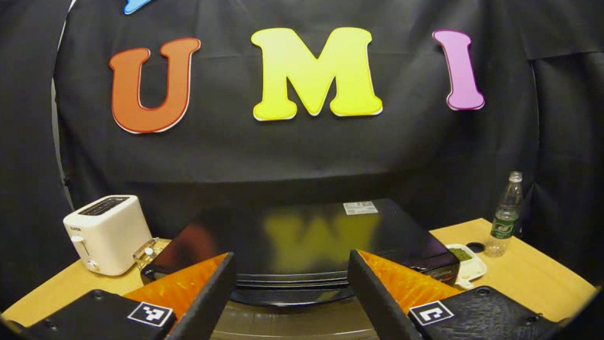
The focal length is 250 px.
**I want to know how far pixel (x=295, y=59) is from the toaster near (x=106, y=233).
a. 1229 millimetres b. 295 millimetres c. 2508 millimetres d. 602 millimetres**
d

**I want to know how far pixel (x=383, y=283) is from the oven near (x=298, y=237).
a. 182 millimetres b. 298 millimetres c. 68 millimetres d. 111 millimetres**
a

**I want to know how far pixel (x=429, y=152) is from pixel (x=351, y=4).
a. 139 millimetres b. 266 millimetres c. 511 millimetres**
c

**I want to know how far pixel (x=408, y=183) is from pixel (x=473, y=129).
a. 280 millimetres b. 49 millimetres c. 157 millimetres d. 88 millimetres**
a

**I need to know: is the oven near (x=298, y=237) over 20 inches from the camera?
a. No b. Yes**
a

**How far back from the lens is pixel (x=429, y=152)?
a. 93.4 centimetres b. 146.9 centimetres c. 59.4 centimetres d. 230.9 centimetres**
c

